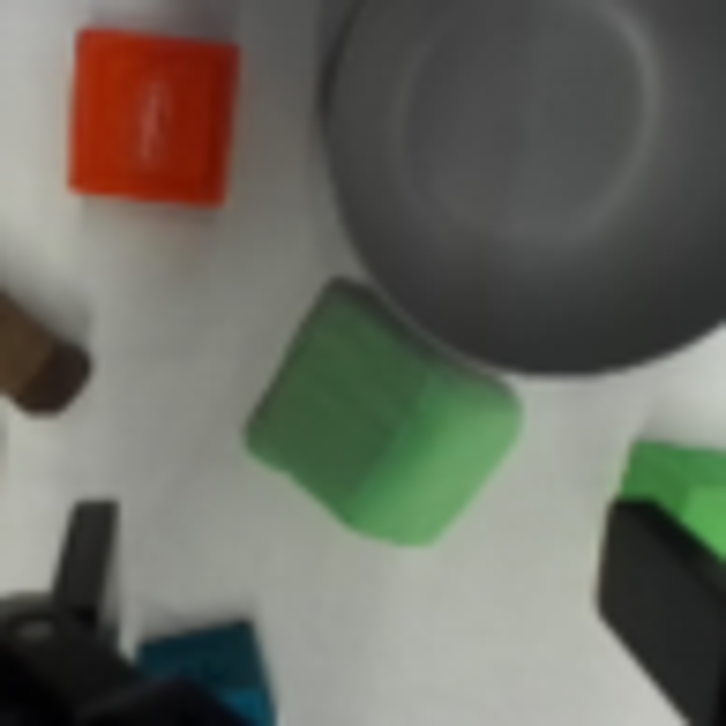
camera to the grey bowl located at (580, 130) longer than camera to the red-orange block located at (153, 116)? Reply YES or NO. -> YES
I'd like the distance from the camera to the surface at (348, 325). Roughly is fine. -> 373 mm
the depth at the surface at (175, 26)? Roughly is fine. -> 349 mm
i need the depth for the surface at (258, 684)
Roughly is fine. -> 376 mm
Camera distance of the surface at (11, 482)? Roughly is fine. -> 383 mm
how far the grey bowl located at (580, 130) from the red-orange block located at (153, 116)
Roughly is fine. -> 172 mm
